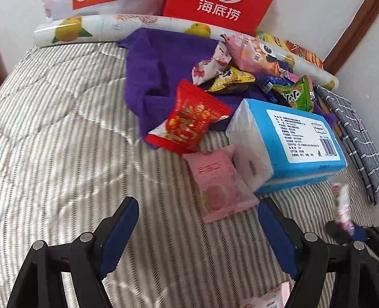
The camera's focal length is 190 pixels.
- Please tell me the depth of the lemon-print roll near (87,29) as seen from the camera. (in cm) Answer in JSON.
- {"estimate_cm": 23.5}
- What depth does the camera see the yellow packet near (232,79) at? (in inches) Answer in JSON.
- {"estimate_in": 9.0}
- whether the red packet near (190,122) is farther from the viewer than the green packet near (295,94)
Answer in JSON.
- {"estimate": false}
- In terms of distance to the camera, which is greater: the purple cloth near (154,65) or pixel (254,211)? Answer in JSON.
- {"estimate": "purple cloth near (154,65)"}
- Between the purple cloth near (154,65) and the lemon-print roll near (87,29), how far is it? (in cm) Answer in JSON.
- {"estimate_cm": 17.8}
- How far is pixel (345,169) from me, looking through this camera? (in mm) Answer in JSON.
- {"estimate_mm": 275}
